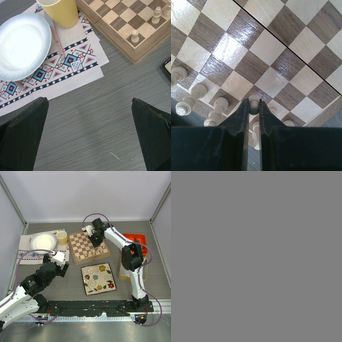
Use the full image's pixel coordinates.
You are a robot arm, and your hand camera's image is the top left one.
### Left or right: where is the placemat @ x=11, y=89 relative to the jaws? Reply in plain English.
Relative to my fingers, the placemat @ x=11, y=89 is on my left.

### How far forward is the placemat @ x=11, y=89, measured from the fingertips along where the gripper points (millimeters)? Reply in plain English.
The axial distance from the jaws to the placemat @ x=11, y=89 is 169mm.

